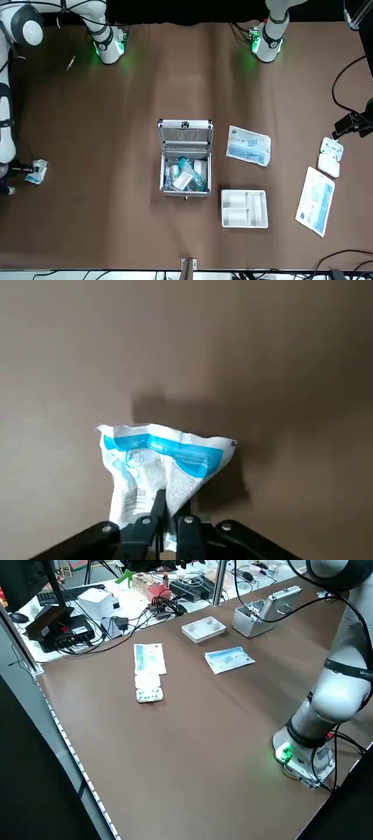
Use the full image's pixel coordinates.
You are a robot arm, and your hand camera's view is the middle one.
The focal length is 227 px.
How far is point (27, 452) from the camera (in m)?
0.178
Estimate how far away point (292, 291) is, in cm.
13.0
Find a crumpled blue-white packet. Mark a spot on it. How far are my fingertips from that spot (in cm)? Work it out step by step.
Where the fingertips would meet: at (175, 500), depth ≈ 15.6 cm
Crumpled blue-white packet: at (163, 466), depth ≈ 14.2 cm
Forward = object depth − fingertip depth = 14.2 − 15.6 = -1.4 cm
Right of the fingertips ≈ -0.6 cm
Down from the fingertips ≈ -2.6 cm
Total distance = √(forward² + right² + down²) = √((-1.4)² + (-0.6)² + (-2.6)²) = 3.0 cm
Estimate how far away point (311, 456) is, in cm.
16.5
